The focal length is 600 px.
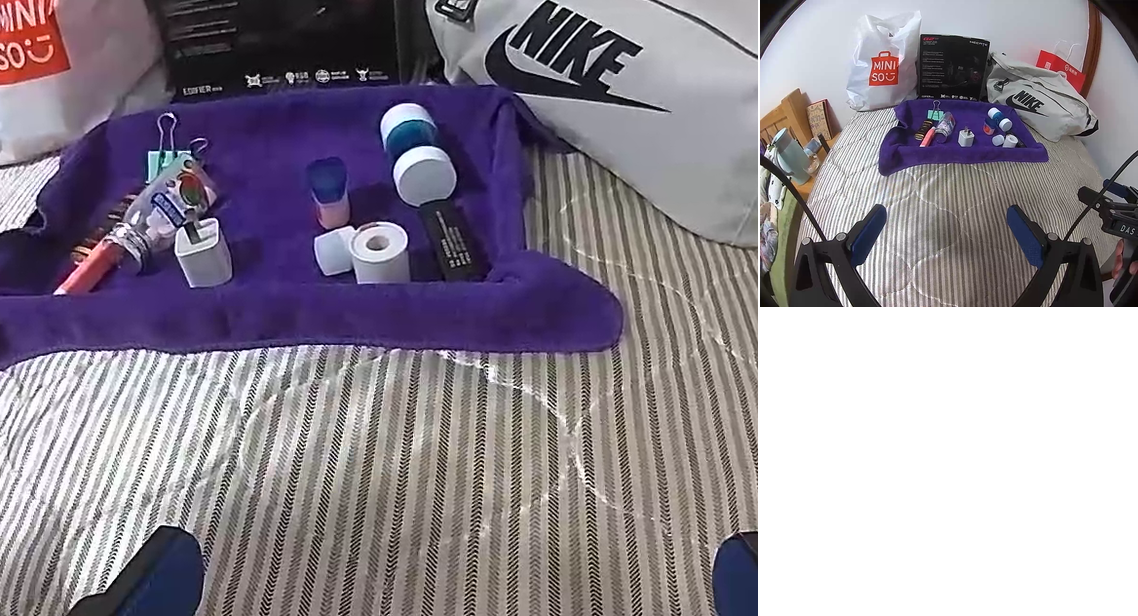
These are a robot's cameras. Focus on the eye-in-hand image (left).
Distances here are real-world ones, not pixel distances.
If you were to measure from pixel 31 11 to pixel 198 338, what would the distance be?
1.079 feet

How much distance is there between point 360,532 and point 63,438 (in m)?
0.172

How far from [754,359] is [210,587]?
0.279 meters

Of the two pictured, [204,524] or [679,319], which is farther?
[679,319]

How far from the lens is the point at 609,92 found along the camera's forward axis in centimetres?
31.9

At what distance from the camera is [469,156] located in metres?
0.391

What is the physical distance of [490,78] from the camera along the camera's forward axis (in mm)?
400

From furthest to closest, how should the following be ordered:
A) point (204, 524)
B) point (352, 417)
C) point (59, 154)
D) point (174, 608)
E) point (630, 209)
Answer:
1. point (59, 154)
2. point (630, 209)
3. point (352, 417)
4. point (204, 524)
5. point (174, 608)

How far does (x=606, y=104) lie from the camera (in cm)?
32.5

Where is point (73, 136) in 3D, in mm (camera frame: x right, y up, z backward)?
(-284, 161, -487)

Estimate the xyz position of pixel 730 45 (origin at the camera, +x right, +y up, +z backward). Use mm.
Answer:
(177, 143, -252)

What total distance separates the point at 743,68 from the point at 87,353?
39.0cm

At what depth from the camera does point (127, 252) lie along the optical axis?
13.27 inches

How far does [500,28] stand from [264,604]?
1.213 ft

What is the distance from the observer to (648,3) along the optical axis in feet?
0.942

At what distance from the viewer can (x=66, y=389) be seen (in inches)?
12.05

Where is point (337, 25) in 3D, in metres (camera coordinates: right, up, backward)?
(-0.039, 0.228, -0.447)

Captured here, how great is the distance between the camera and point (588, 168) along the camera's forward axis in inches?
15.02

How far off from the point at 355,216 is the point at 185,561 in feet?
0.924

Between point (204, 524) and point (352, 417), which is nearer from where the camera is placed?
point (204, 524)

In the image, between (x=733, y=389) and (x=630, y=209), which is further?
(x=630, y=209)

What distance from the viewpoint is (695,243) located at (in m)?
0.325

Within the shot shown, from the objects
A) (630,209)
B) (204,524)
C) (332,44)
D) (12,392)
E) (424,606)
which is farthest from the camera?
(332,44)
